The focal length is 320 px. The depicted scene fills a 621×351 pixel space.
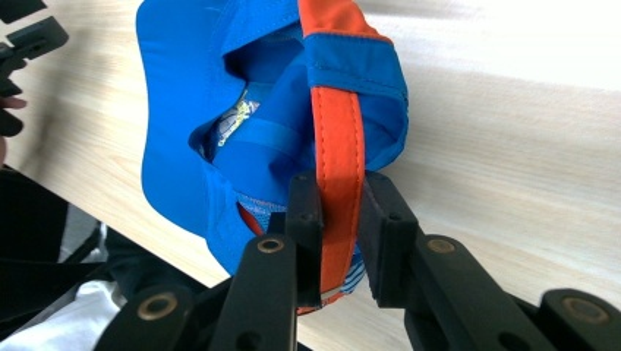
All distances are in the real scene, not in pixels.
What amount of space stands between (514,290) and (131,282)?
31.5 centimetres

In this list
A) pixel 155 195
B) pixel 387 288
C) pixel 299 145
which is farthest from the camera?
pixel 155 195

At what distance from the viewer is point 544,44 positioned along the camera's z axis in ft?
0.48

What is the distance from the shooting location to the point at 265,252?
0.230ft

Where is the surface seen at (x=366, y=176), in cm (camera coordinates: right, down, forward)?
(1.8, 0.0, 10.2)

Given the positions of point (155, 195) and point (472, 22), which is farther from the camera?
point (155, 195)

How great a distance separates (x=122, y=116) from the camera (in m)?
0.30

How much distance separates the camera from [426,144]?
173 millimetres

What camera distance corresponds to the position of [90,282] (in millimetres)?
378

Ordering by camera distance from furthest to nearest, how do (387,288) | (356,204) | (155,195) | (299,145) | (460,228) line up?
(155,195)
(460,228)
(299,145)
(356,204)
(387,288)

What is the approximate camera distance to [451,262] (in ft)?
0.22

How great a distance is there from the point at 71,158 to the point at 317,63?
14.27 inches

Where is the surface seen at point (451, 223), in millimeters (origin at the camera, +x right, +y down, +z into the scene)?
(75, 25, 169)

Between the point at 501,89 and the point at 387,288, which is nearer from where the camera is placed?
the point at 387,288

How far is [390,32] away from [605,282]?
0.16 metres

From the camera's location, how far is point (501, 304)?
5.4 centimetres

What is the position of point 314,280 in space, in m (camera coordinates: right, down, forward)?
(0.001, 0.026, 0.080)

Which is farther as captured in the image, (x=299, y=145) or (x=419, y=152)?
(x=419, y=152)

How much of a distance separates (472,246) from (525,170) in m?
0.04

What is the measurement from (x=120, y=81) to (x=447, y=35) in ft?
0.95

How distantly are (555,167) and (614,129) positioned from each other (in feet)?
0.08

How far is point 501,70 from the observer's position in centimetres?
15.4

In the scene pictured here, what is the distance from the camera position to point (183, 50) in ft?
0.85
